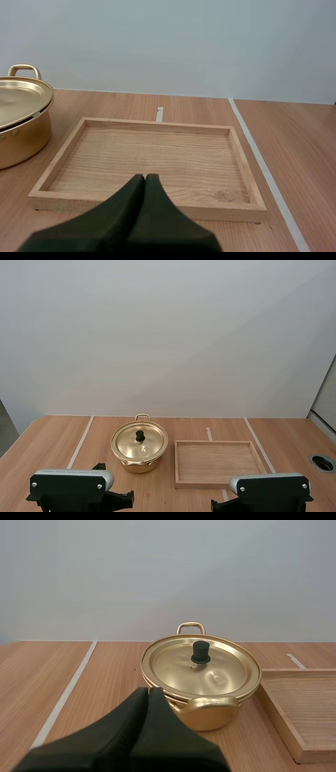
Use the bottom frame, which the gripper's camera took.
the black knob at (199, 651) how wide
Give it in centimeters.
Looks like 2.0 centimeters.
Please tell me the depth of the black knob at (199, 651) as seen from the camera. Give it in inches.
Roughly 10.9 inches from the viewpoint.
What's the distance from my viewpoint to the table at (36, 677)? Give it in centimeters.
Approximately 35.8 centimeters.
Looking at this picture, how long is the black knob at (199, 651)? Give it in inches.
That's around 1.3 inches.
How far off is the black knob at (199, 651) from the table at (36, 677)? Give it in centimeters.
It comes to 29.2 centimeters.
